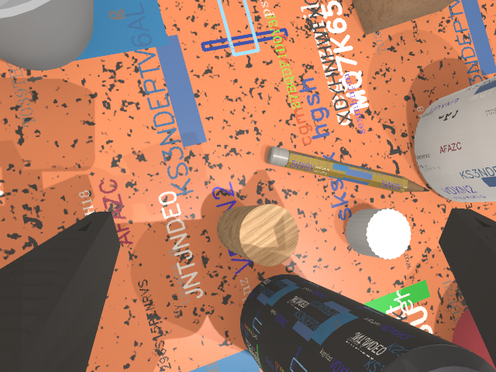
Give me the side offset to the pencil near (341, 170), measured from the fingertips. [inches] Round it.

Best guess: 2 in right.

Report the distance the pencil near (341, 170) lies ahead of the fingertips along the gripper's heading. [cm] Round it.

Close to 12 cm.

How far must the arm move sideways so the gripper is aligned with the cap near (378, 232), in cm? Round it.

From here, 7 cm right.

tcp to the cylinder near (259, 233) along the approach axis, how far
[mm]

Something like 44 mm.

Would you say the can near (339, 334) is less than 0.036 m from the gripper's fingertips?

no

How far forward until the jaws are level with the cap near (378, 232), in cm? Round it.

8 cm in the pointing direction.

